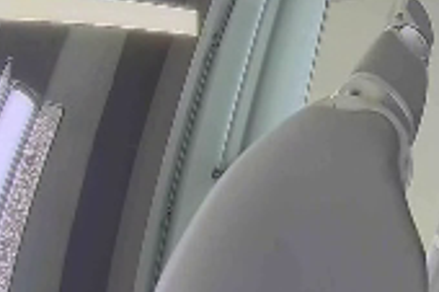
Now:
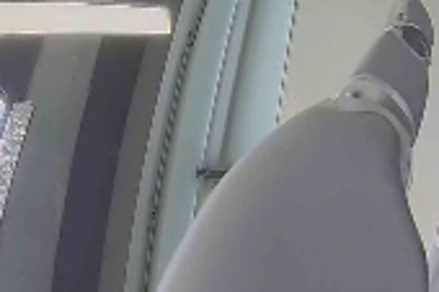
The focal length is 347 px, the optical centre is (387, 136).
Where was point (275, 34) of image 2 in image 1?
[300, 46]
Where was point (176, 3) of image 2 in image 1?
[204, 5]
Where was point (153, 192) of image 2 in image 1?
[170, 190]
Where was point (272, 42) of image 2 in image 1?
[297, 52]
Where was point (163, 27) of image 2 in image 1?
[190, 27]
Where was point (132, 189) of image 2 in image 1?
[149, 185]
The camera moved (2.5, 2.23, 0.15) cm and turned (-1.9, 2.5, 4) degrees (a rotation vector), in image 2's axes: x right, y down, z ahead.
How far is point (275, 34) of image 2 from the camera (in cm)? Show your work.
In image 1: (300, 46)
Lens distortion: too large to triangulate
Depth by eye ≈ 180.3 cm
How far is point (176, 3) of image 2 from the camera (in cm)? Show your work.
In image 1: (204, 5)
Lens distortion: too large to triangulate
Depth by eye ≈ 155.4 cm
